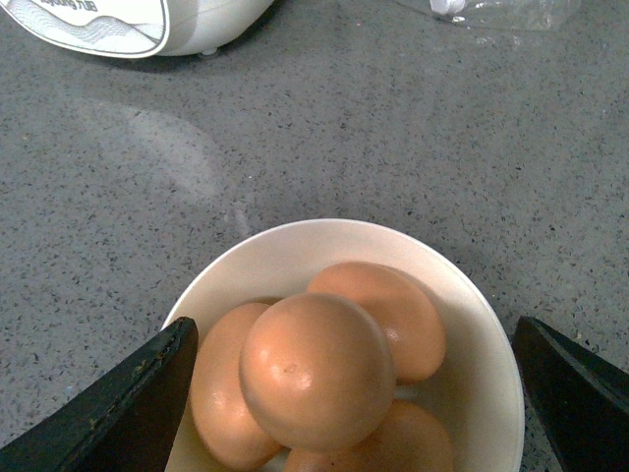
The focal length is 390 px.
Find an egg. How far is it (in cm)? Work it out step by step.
Pixel: (317, 373)
Opposite edges: (317, 294), (317, 450)
Span in pixels = 450 - 294 = 156 px
True span ≈ 3.7 cm
Distance = focal length * true span / span in pixels = 390 * 3.7 / 156 = 9.2 cm
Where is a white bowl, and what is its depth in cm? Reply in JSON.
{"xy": [269, 263], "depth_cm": 15.4}
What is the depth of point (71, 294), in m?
0.197
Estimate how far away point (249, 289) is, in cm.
15.3
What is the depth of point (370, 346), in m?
0.094
